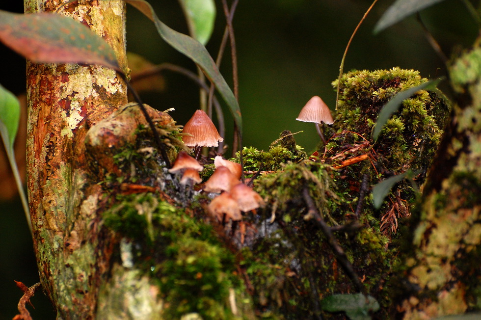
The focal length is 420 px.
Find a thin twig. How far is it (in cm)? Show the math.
Position in the image: (333, 242)
Endpoints: (302, 190), (365, 295)
Size in the image = √((365 - 302)² + (295 - 190)²) = 122 px
Physical size ≈ 5.0 cm
Distance from the camera = focal length · physical size / size in the image = 420 · 5.0 / 122 = 17.2 cm
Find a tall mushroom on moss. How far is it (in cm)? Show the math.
Position in the image: (200, 132)
Endpoints: (196, 110), (198, 157)
Size in the image = √((198 - 196)² + (157 - 110)²) = 47 px
Physical size ≈ 2.6 cm
Distance from the camera = focal length · physical size / size in the image = 420 · 2.6 / 47 = 23.2 cm
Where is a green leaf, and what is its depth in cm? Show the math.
Position in the image: (398, 103)
Endpoints: (372, 131), (440, 78)
Size in the image = √((440 - 372)² + (131 - 78)²) = 86 px
Physical size ≈ 3.5 cm
Distance from the camera = focal length · physical size / size in the image = 420 · 3.5 / 86 = 17.1 cm
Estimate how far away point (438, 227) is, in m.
0.154
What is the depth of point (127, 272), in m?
0.157
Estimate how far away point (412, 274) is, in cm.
15.7
